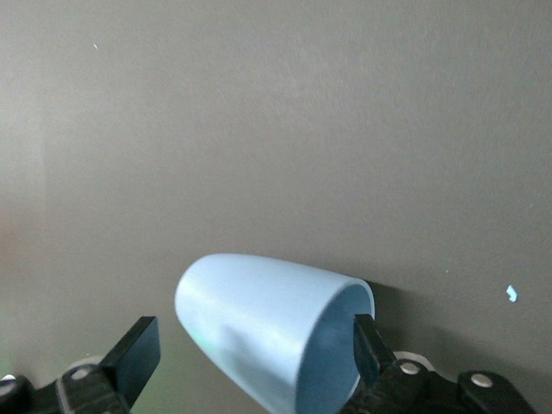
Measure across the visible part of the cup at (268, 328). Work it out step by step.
Physical size: about 7.0 cm
Edge pixels: (252, 397), (284, 262)
Apparent size = sqrt((284 - 252)^2 + (397 - 262)^2) = 139 px
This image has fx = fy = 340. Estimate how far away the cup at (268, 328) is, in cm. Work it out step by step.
Depth = focal length * physical size / apparent size = 340 * 7.0 / 139 = 17.1 cm
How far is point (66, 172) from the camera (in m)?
0.399
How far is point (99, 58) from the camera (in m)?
0.343
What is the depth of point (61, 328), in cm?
43.7
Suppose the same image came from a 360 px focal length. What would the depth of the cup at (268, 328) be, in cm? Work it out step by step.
Depth = focal length * physical size / apparent size = 360 * 7.0 / 139 = 18.1 cm
